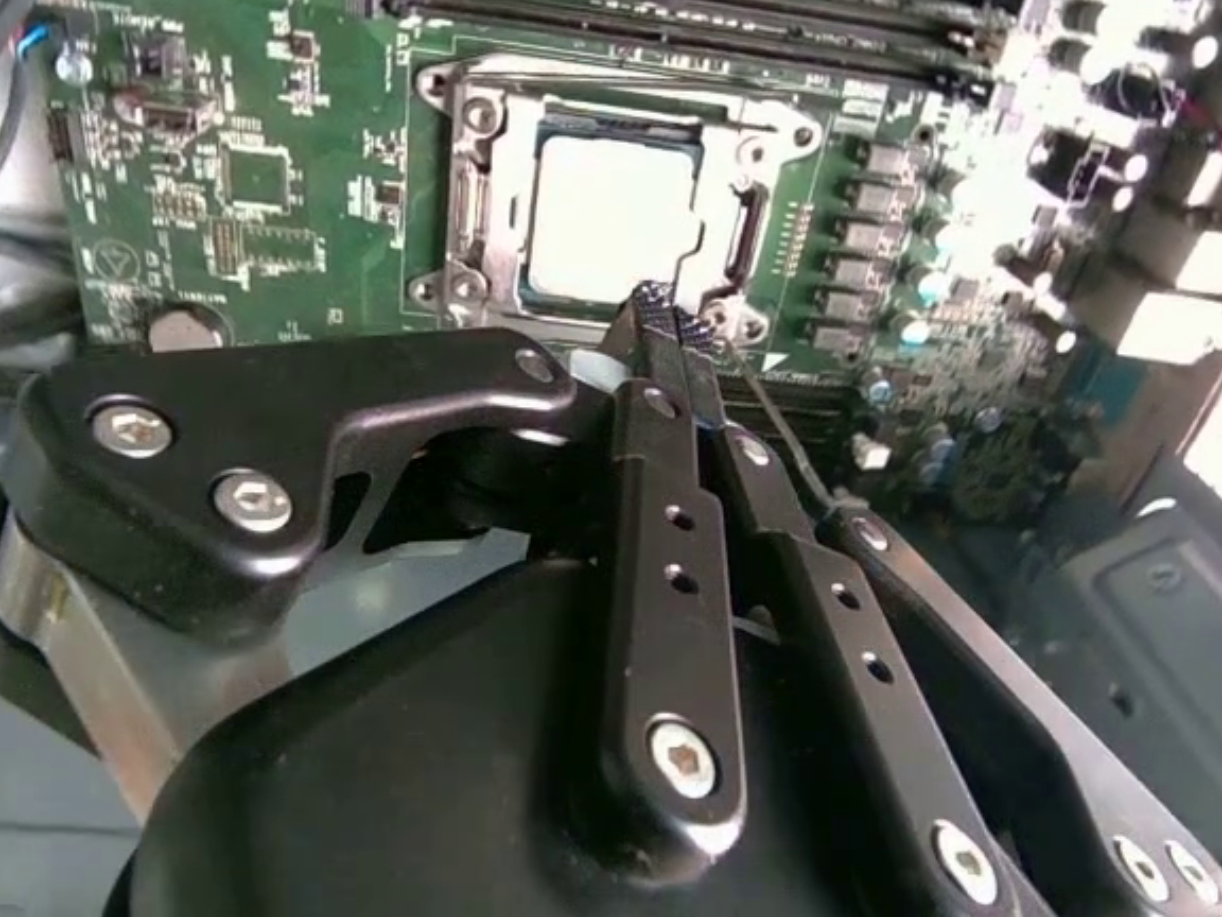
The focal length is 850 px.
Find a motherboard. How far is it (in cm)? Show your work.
Location: (864, 122)
Endpoints: (68, 209), (1193, 209)
Size in pixels = 1193 - 68 = 1125 px
Actual size ~ 29.4 cm
Depth = focal length * actual size / size in pixels = 850 * 29.4 / 1125 = 22.2 cm
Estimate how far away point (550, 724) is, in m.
0.07
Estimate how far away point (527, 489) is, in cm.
11.0
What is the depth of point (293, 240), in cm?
22.8
